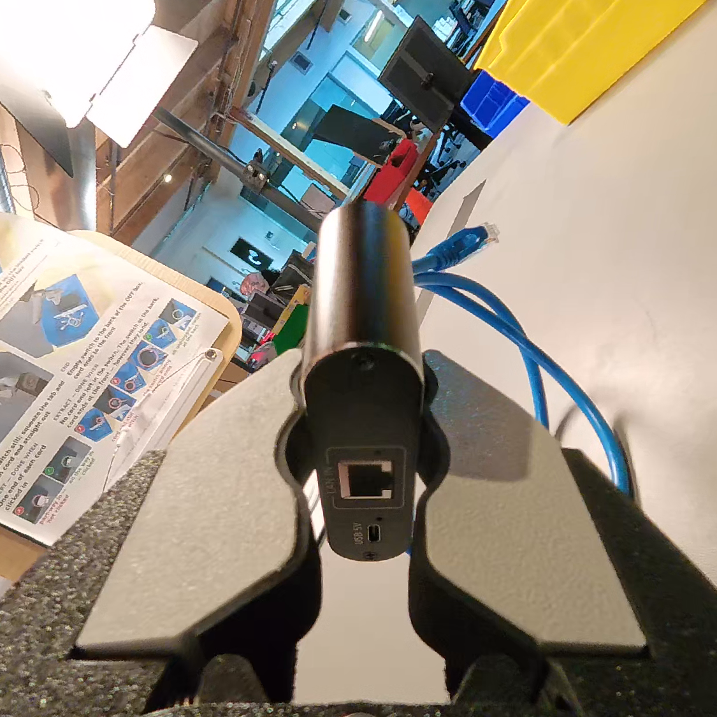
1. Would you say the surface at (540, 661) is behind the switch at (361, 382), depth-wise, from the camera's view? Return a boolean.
False
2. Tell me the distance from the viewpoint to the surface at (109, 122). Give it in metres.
Around 0.708 metres.
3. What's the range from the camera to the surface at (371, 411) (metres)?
The camera is 0.096 metres from the surface at (371, 411).
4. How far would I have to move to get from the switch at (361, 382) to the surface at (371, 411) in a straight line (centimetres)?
Roughly 0.7 centimetres in a straight line.
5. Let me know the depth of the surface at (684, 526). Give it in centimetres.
Maybe 16.2 centimetres.
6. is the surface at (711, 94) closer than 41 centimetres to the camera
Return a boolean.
True
